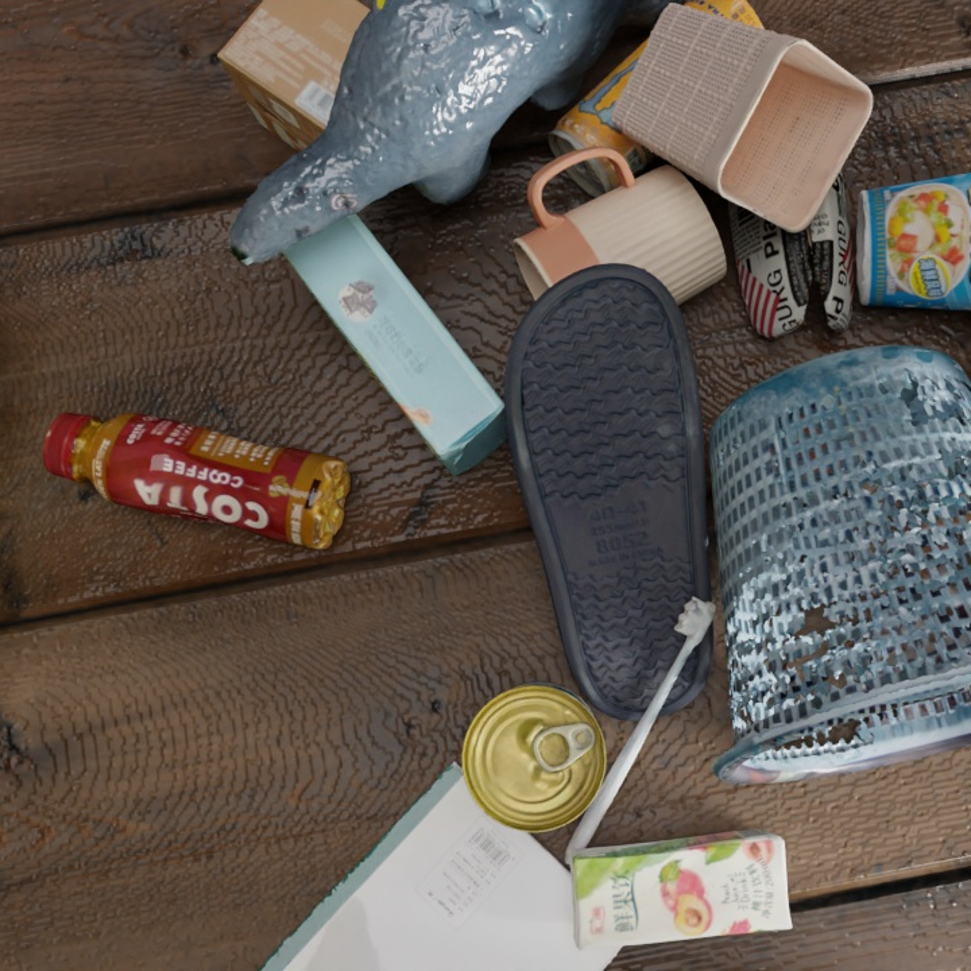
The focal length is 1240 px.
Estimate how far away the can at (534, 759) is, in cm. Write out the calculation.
Opposite edges: (534, 684), (534, 833)
Real size ≈ 8.4 cm
Size in the image = 833 - 684 = 149 px
Distance from the camera = focal length × real size / size in the image = 1240 × 8.4 / 149 = 69.9 cm
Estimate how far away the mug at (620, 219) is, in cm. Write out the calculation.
Opposite edges: (513, 241), (722, 241)
Real size ≈ 12.6 cm
Size in the image = 722 - 513 = 209 px
Distance from the camera = focal length × real size / size in the image = 1240 × 12.6 / 209 = 74.8 cm
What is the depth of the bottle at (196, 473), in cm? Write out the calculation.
Opposite edges: (45, 438), (344, 508)
Real size ≈ 18.5 cm
Size in the image = √((344 - 45)² + (508 - 438)²) = 307 px
Distance from the camera = focal length × real size / size in the image = 1240 × 18.5 / 307 = 74.7 cm
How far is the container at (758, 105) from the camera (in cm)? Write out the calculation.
Opposite edges: (643, 52), (844, 163)
Real size ≈ 13.2 cm
Size in the image = √((844 - 643)² + (163 - 52)²) = 230 px
Distance from the camera = focal length × real size / size in the image = 1240 × 13.2 / 230 = 71.2 cm
